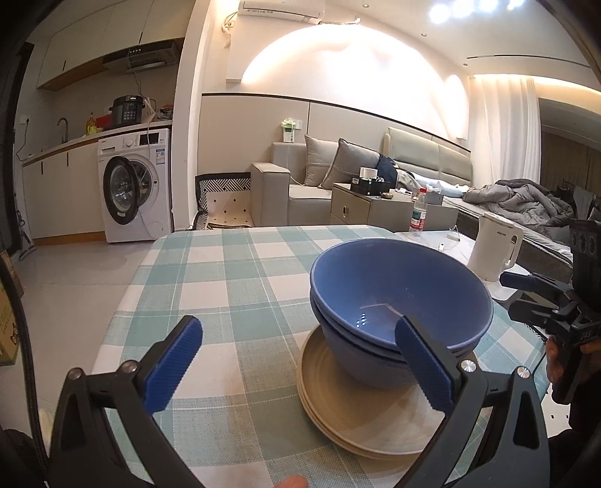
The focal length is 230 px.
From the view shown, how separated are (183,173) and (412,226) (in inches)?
65.97

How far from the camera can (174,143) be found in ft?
5.032

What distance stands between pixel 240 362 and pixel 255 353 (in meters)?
0.021

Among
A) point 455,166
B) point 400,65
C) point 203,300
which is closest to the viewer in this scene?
point 203,300

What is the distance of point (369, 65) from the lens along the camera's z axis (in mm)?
1973

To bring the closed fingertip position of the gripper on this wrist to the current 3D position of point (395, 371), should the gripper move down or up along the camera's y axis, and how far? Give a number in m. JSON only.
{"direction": "down", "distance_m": 0.046}

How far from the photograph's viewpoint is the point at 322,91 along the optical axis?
2.034 m

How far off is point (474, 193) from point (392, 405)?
2.546 m

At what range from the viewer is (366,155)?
1.735 meters

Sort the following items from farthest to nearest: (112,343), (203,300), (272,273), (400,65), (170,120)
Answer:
(400,65)
(170,120)
(272,273)
(203,300)
(112,343)

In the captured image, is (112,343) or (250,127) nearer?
(112,343)

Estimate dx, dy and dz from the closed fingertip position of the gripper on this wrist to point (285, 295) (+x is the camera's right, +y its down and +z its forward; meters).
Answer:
(-0.019, 0.039, 0.230)

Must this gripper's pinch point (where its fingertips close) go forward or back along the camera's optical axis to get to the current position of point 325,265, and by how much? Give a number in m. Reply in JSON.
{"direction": "forward", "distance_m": 0.086}

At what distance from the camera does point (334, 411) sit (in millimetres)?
172

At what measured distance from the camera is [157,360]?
67 mm

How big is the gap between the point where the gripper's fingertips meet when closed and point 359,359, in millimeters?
59

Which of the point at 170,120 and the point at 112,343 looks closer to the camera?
the point at 112,343

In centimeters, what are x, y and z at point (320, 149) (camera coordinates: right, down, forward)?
(20.5, -89.1, 192.6)

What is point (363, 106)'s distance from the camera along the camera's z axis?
7.101 ft

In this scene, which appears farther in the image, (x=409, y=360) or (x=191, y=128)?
(x=191, y=128)

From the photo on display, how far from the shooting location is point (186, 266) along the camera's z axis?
1.332ft

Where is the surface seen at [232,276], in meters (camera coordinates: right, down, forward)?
(-0.116, 0.048, 0.395)

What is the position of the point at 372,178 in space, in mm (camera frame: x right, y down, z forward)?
(428, -409, 1238)

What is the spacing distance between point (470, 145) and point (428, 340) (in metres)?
4.067

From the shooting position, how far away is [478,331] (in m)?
0.127

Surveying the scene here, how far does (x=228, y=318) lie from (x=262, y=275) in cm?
12.9

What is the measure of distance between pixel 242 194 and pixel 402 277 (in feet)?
6.819
